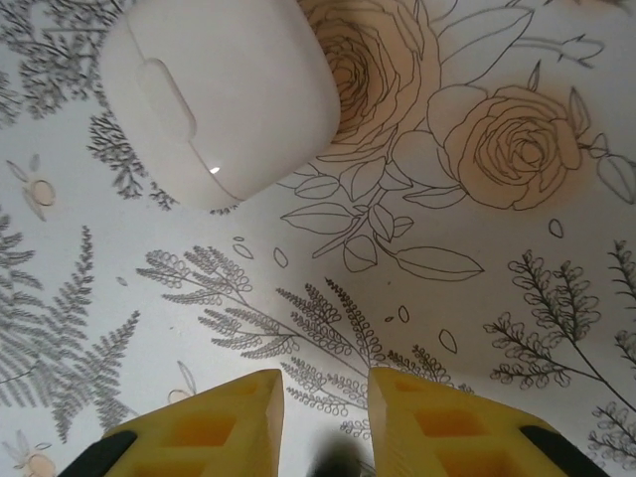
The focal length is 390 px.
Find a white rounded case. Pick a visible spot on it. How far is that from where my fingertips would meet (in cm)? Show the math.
Where the fingertips would meet: pixel (325, 386), depth ≈ 9.3 cm
White rounded case: pixel (224, 94), depth ≈ 7.4 cm
Ahead = object depth - fingertip depth = 7.4 - 9.3 = -1.9 cm
Right of the fingertips ≈ -2.0 cm
Down from the fingertips ≈ -6.3 cm
Total distance = √(ahead² + right² + down²) = √((-1.9)² + (-2.0)² + (-6.3)²) = 6.9 cm
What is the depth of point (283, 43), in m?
0.072
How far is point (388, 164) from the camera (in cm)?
9.1
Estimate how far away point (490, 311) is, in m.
0.095
